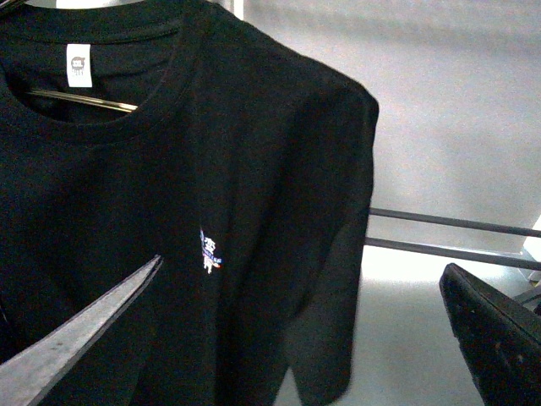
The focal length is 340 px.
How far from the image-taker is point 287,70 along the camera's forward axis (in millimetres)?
233

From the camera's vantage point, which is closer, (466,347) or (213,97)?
(466,347)

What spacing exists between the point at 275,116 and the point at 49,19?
176 millimetres

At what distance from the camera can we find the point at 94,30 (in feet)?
0.780

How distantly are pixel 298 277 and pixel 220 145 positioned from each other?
4.88 inches

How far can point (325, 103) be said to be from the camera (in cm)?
23.6

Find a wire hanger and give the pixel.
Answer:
(84, 100)

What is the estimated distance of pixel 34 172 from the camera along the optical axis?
0.244m

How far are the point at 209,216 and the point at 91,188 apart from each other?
9.0cm

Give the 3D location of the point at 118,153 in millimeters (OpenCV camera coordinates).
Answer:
(-109, -39, 241)

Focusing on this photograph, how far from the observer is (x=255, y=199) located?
258 millimetres

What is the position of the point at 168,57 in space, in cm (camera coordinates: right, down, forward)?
(-7.3, -10.8, 24.1)

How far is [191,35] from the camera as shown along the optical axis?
0.746ft

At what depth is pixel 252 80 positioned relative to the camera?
0.769 ft

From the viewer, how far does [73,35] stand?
239 mm

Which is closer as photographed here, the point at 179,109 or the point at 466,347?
the point at 466,347

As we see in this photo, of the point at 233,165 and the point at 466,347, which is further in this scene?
the point at 233,165

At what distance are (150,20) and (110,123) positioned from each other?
79mm
